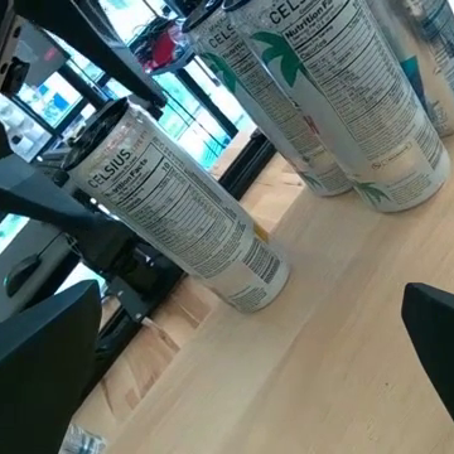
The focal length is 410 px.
If the black lid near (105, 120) were slid sideways to the farther side edge of the photo, which edge would it reach, left or right?
[A] left
[B] right
-> [B]
If this photo were flipped vertically, would the black lid appear on the left or right side of the gripper?
[A] right
[B] left
-> [B]
